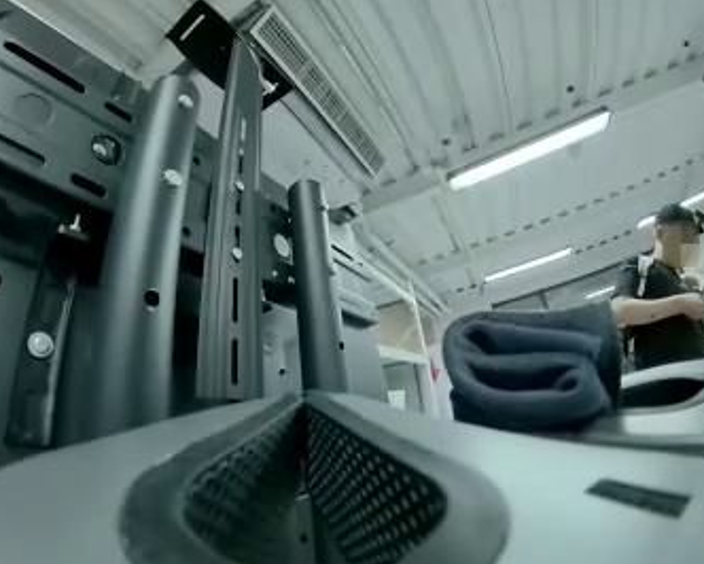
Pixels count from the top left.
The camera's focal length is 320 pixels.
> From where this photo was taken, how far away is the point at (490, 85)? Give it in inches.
70.5in, roughly.
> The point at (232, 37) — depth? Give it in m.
I'd estimate 0.443m.
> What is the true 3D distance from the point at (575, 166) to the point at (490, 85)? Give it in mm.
I'd say 1582mm.
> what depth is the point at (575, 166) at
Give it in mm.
About 2734mm from the camera.
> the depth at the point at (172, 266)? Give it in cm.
The depth is 18.2cm.
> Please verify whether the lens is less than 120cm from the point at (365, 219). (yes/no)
No
